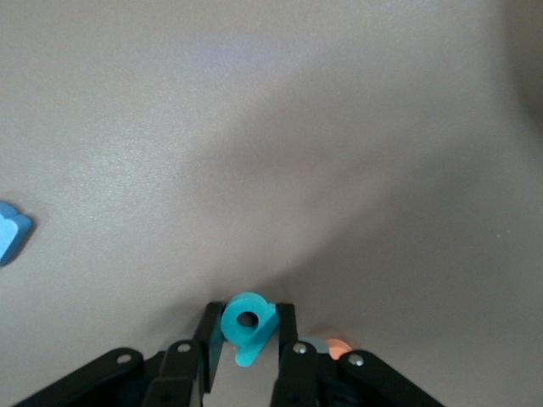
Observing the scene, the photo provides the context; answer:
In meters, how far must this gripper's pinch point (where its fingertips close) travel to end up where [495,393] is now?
0.130

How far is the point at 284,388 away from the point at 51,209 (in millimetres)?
129

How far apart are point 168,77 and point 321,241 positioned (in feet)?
0.327

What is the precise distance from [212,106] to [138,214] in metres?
0.059

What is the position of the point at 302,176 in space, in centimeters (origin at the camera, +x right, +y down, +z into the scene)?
(1.3, -1.3, 14.9)

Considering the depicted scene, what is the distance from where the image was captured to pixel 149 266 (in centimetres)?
15.4

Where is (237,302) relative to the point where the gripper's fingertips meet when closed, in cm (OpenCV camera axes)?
(-0.6, -1.5, -1.3)

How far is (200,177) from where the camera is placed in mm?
148

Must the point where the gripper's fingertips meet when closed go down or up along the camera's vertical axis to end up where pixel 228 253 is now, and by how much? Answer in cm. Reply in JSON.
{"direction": "up", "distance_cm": 3.7}

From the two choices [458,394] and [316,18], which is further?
[458,394]

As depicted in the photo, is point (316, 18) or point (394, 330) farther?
point (394, 330)

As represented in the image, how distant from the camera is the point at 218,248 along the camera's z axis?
15.3 cm

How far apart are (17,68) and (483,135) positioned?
0.678ft

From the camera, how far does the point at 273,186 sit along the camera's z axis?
14.9 cm

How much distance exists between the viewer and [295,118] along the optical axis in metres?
0.145

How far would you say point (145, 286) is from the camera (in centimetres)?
15.5

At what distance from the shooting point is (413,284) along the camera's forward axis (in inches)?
6.19

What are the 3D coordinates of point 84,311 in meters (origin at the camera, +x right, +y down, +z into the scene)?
(-0.091, 0.051, 0.156)

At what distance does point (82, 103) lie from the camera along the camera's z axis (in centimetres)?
14.2

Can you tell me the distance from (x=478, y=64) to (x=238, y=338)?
0.162 metres

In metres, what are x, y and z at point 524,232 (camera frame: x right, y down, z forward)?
(0.119, 0.013, 0.154)

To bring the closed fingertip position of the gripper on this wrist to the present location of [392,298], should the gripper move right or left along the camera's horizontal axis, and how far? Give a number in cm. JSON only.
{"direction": "right", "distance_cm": 6.8}

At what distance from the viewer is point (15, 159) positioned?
14.5cm

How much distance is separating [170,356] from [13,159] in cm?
11.3
